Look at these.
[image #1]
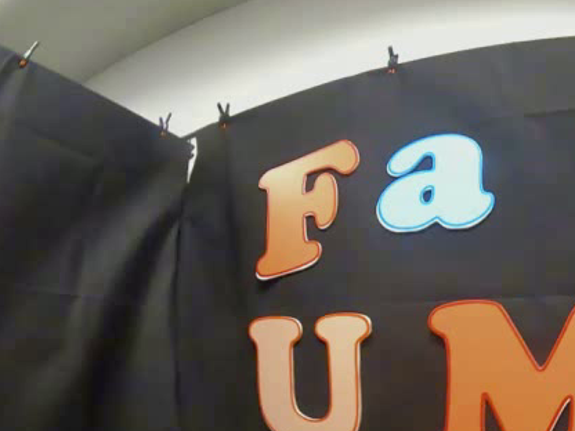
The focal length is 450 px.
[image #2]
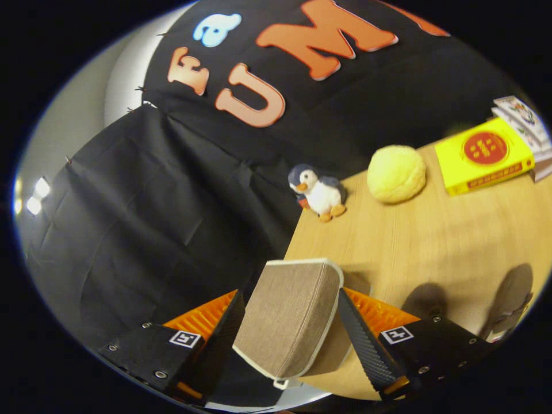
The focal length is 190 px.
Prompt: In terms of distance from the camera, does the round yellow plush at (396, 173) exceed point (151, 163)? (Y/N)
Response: N

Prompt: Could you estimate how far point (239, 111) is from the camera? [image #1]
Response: approximately 159.2 cm

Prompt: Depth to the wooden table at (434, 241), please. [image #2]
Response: approximately 29.0 cm

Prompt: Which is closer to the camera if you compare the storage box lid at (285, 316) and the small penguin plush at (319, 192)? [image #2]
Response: the storage box lid

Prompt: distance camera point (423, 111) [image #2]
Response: approximately 39.3 cm

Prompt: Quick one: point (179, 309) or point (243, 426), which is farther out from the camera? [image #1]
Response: point (179, 309)

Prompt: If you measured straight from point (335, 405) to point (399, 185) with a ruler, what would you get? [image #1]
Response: approximately 54.8 cm

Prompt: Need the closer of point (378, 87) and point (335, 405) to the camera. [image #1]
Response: point (335, 405)

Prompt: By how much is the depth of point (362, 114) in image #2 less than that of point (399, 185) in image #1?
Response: 40.8 cm

